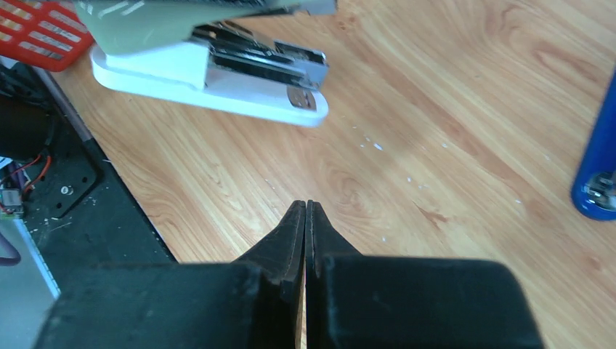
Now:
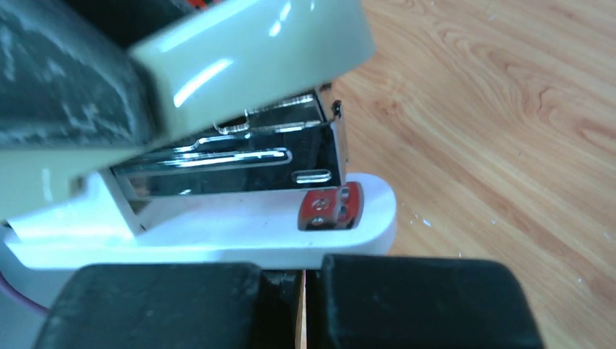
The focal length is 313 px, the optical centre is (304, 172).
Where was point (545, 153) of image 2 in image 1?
[501, 75]
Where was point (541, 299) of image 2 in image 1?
[482, 221]
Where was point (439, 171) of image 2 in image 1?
[394, 92]
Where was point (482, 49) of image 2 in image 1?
out of view
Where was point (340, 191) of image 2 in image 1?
moved
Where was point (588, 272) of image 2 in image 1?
[526, 193]
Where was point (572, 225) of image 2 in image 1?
[518, 148]
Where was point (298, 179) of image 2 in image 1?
moved
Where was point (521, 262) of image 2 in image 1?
[467, 186]
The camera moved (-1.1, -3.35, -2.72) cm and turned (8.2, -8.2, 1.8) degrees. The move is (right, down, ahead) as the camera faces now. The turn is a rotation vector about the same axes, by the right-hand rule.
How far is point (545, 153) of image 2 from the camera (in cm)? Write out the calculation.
In image 1: (501, 75)
Lens distortion: small
Corrected for the turn = (501, 75) rotated by (-8.2, 8.2, -1.8) degrees = (558, 108)
Parallax in y = 108 - 153 = -45 px
Pixels from centre = 108 - 172 = -64 px
Depth = (focal length * move down - pixels from centre * move ahead) / parallax = (313 * (-3.35) - (-64) * (-2.72)) / (-45) = (-1048.55 - 174.08) / (-45) = -1222.63 / (-45) = 27.2 cm
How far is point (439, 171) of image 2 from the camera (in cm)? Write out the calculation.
In image 1: (394, 92)
Lens distortion: small
Corrected for the turn = (394, 92) rotated by (-8.2, 8.2, -1.8) degrees = (440, 132)
Parallax in y = 132 - 171 = -39 px
Pixels from centre = 132 - 172 = -40 px
Depth = (focal length * move down - pixels from centre * move ahead) / parallax = (313 * (-3.35) - (-40) * (-2.72)) / (-39) = (-1048.55 - 108.8) / (-39) = -1157.35 / (-39) = 29.7 cm
